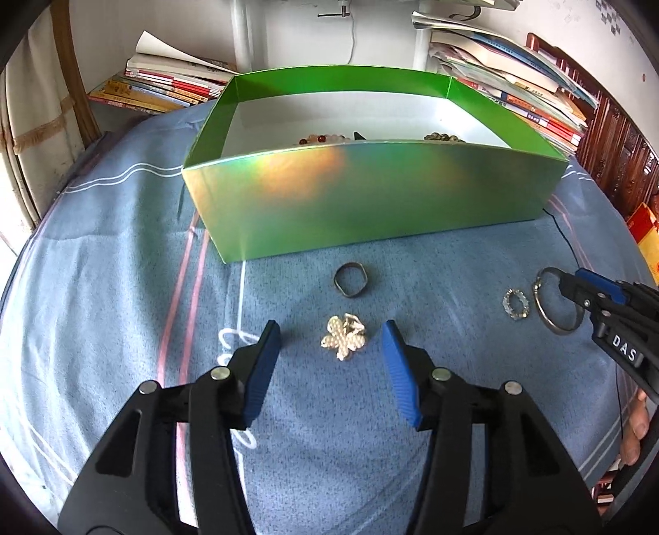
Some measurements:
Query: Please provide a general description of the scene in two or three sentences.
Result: A shiny green open box with a white interior rests on a blue striped cloth, with several small pieces of jewellery lying in front of it. Stacks of books and papers stand in the background on both sides. Black gripper jaws with blue pads are visible in the foreground, and part of another gripper appears at the right.
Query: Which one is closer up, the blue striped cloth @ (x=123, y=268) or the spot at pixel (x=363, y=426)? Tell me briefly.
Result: the spot at pixel (x=363, y=426)
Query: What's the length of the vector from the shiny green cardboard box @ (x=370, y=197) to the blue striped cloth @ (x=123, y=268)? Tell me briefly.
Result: It's about 18.9 centimetres.
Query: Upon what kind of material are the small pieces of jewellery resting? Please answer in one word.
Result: Cloth
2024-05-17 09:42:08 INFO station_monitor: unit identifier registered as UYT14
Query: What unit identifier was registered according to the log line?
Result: The registered unit identifier is UYT14.
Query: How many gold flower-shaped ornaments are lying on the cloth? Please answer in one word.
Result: One
